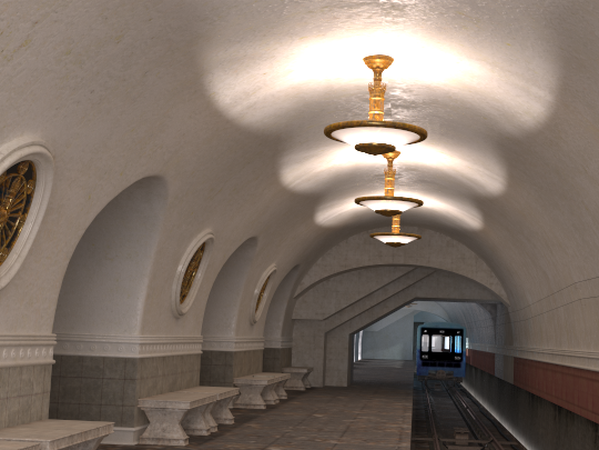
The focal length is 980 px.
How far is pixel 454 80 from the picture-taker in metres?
9.92

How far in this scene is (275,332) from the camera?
23294 mm

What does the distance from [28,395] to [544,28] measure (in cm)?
508

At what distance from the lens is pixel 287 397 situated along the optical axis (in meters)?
20.7

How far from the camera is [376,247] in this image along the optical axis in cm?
2378

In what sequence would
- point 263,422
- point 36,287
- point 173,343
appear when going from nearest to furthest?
point 36,287
point 173,343
point 263,422

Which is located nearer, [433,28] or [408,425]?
[433,28]

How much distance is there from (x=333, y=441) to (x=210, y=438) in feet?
4.99

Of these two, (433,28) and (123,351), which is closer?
(433,28)

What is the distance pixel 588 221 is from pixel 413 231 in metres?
12.5

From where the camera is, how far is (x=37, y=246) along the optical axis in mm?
8064

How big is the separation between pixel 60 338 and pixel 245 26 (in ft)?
16.6

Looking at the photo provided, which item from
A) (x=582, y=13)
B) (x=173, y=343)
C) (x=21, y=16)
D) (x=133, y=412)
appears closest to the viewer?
(x=21, y=16)

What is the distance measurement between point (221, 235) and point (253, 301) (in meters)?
4.75

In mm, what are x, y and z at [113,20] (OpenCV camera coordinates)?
(-1269, -1399, 6813)

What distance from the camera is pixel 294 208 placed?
16.6 m

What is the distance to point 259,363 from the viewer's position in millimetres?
20099

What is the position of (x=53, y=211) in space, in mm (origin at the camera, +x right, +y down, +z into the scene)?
(-1995, -110, 8141)

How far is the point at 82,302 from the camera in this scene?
454 inches

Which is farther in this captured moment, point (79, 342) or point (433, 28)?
point (79, 342)

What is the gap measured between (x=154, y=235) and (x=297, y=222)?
6.94 meters

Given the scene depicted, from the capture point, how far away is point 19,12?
5.93m

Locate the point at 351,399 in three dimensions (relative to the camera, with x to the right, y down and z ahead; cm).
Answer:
(109, 366, 2067)
